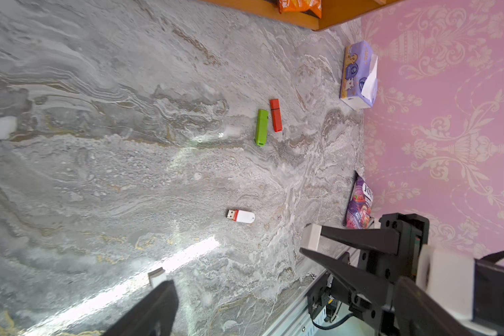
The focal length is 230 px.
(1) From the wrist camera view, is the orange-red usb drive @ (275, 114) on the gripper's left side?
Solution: Yes.
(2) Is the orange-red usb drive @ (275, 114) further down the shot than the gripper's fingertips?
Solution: No.
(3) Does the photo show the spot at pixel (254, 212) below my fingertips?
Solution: No.
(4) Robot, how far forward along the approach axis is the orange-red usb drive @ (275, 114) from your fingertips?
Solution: Around 33.9 cm.
